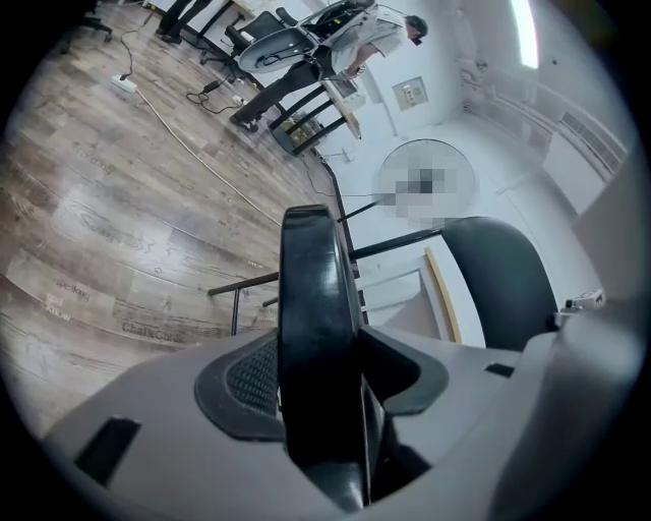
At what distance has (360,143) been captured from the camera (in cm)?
242.4

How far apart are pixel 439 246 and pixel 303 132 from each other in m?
2.46

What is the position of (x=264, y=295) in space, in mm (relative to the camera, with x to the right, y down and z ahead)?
(-287, 194, 724)

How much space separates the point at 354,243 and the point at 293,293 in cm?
206.2

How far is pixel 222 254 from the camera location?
0.60m

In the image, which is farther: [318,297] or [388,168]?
[388,168]

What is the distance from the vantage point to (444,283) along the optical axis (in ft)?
1.74

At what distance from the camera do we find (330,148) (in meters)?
2.46

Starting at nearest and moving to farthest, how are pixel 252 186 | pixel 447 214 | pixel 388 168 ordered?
pixel 252 186 < pixel 447 214 < pixel 388 168

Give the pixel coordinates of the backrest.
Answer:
[505,281]

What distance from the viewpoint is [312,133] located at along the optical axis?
2.04 meters

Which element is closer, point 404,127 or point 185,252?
point 185,252

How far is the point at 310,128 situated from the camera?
1.97 meters

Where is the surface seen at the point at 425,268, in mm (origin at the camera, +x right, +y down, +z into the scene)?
(463, 52, 616)

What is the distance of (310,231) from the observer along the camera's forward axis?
0.10 m

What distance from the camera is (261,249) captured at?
81.2 centimetres

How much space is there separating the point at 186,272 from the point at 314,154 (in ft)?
9.32

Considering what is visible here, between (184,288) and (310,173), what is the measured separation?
1992 millimetres
